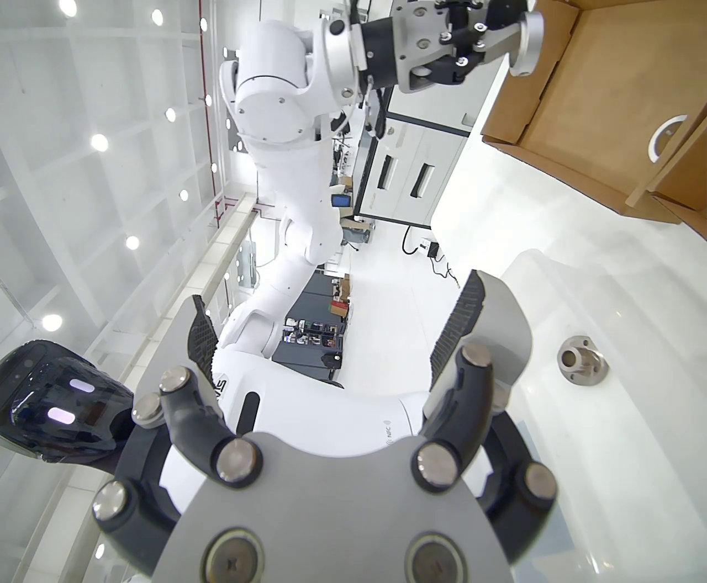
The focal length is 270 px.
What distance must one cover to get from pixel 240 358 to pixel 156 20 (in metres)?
6.257

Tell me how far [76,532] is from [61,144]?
5.482 meters

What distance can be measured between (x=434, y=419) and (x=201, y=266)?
719.5cm

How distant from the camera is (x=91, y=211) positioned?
3841mm

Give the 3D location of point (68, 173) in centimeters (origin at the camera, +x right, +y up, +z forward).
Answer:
(-367.6, 145.0, 337.5)

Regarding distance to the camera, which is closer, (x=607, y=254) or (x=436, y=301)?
(x=607, y=254)

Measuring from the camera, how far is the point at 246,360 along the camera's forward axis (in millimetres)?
458

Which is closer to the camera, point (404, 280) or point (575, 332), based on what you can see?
point (575, 332)

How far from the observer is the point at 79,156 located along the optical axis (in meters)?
3.421

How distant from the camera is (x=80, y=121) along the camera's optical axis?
3325 mm

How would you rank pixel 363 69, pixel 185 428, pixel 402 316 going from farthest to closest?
pixel 402 316, pixel 363 69, pixel 185 428

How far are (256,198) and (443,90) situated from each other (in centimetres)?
693.6

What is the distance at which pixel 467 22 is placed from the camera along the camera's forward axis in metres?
0.220

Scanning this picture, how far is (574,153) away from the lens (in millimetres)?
334

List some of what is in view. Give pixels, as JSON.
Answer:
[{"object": "washer", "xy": [662, 131]}]

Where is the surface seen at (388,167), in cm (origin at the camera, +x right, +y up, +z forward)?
(16.0, 39.2, 90.9)

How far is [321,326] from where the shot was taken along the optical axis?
18.137ft

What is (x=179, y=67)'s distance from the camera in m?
4.767
